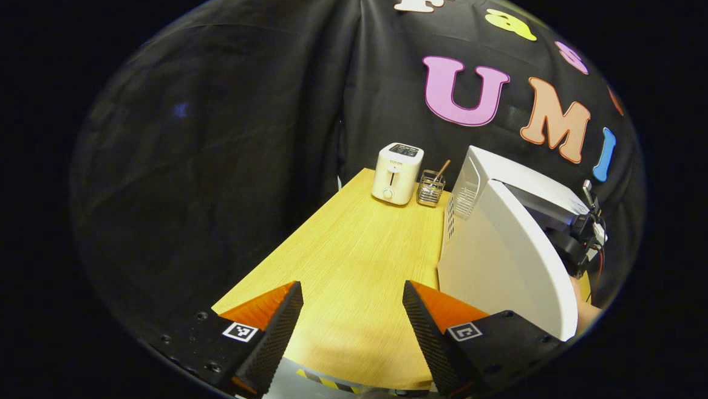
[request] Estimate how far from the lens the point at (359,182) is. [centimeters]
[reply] Maybe 69.1 cm.
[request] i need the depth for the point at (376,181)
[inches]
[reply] About 22.7 in.
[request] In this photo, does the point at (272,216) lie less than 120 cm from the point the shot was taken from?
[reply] yes
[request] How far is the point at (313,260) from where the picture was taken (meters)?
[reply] Approximately 0.357 m.
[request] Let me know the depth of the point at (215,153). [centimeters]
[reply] It's roughly 32.2 cm from the lens.
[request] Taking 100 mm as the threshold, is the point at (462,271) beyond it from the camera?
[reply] yes
